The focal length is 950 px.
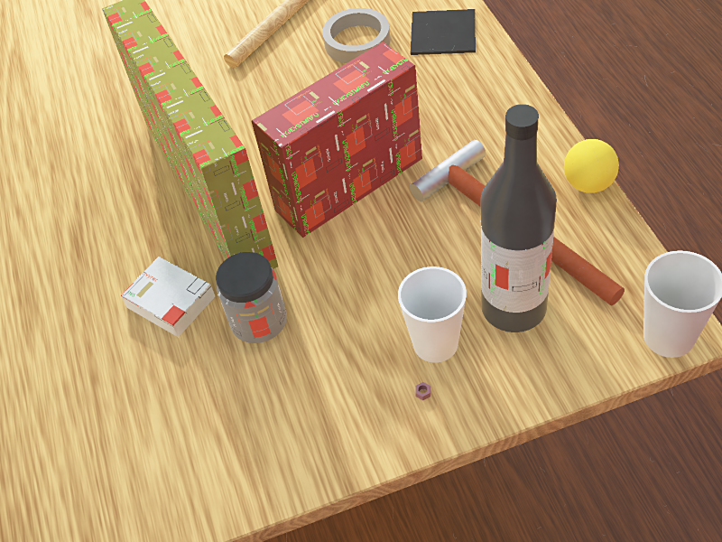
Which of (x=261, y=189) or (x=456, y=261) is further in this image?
(x=261, y=189)

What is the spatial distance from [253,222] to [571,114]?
1.271 metres

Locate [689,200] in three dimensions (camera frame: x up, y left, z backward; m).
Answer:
(0.146, -0.685, -1.988)

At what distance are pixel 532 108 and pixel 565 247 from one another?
0.944 ft

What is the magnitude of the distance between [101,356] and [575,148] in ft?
2.051

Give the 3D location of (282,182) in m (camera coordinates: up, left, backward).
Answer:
(0.106, 0.095, -1.148)

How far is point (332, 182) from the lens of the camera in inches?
46.26

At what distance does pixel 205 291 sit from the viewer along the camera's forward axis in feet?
3.734

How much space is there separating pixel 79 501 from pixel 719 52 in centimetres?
185.2

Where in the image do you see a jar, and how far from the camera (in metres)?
[251,297], 1.043 metres

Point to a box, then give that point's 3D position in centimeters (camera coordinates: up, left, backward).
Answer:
[340,137], at (15.9, 2.4, -113.3)

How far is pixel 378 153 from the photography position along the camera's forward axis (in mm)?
1198

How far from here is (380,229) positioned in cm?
120.0

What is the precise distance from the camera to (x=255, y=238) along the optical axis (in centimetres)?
112.4

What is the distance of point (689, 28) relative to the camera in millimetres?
2314

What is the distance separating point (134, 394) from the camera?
108.9cm

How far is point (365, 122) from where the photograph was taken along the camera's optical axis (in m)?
1.144

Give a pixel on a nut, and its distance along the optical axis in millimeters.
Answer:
(422, 387), 1050 millimeters

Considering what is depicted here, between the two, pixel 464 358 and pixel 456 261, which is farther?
pixel 456 261

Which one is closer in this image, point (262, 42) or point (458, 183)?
point (458, 183)
